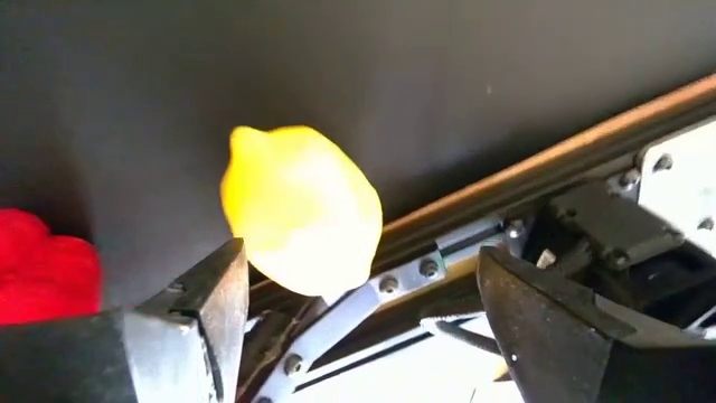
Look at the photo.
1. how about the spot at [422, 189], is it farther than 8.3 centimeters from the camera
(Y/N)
Y
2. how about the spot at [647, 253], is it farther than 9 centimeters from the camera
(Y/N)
Y
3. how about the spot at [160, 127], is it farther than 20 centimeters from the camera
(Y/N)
N
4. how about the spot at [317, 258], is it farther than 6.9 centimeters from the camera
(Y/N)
Y
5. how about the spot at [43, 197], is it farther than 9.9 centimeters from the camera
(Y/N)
Y
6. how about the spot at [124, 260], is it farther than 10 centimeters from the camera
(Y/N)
Y
